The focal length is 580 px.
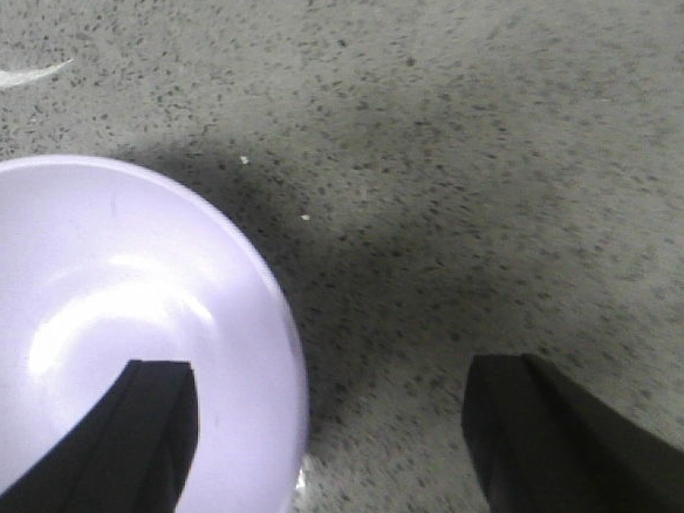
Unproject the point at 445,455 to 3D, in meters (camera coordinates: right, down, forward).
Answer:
(0.037, 0.070, 0.209)

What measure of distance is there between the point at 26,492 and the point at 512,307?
0.573 feet

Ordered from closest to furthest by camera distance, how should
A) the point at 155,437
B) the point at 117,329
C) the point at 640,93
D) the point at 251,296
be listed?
the point at 155,437 < the point at 251,296 < the point at 117,329 < the point at 640,93

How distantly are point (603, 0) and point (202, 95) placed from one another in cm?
16.3

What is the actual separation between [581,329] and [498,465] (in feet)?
0.449

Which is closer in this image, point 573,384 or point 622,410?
point 573,384

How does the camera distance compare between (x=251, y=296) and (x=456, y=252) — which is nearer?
(x=251, y=296)

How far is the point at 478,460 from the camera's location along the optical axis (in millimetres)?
105

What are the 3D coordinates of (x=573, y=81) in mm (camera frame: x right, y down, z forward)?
(90, -68, 227)

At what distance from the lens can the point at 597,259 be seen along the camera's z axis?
0.218m

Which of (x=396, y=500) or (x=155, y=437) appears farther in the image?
(x=396, y=500)

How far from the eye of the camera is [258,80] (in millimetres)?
225

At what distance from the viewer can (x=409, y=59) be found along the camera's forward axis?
22.8 cm

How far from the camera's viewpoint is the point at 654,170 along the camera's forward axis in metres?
0.223

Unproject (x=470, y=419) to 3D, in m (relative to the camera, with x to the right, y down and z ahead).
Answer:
(0.024, 0.031, 0.110)

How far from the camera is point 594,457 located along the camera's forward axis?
0.080 meters

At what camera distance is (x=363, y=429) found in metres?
0.210

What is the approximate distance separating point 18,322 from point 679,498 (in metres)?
0.196

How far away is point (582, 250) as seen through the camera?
21.8 centimetres

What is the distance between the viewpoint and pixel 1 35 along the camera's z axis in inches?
8.89

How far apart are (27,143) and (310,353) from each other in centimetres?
13.4

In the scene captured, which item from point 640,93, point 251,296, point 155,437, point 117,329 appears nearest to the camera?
point 155,437

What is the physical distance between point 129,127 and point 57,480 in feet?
0.559
